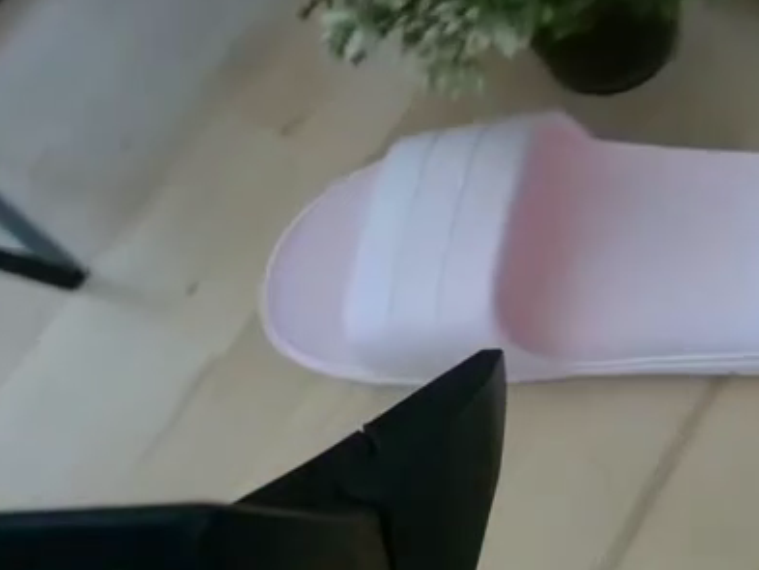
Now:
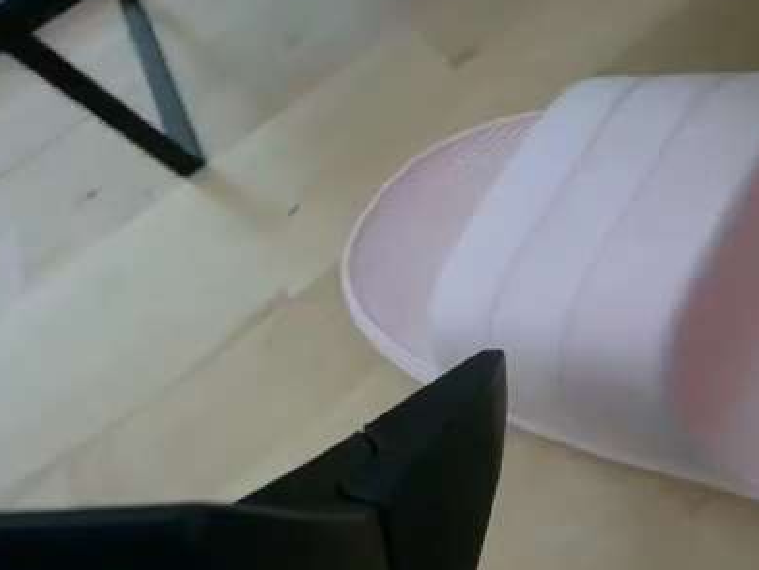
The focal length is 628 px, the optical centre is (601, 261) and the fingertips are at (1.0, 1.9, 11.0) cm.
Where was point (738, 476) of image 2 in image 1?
[562, 366]
